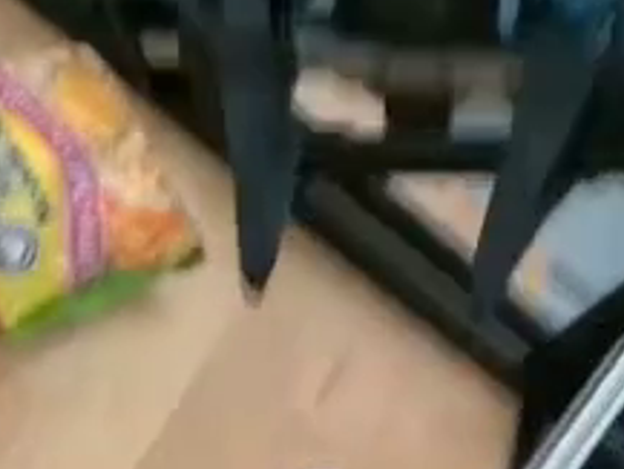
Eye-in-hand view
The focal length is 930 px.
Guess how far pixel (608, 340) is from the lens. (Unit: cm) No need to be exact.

54cm

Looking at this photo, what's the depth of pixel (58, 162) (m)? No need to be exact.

0.42m

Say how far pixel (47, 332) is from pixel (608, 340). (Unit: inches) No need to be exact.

12in

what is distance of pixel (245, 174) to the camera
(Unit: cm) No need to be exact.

26cm

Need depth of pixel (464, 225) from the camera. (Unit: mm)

649mm

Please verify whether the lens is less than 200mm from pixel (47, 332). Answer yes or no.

no

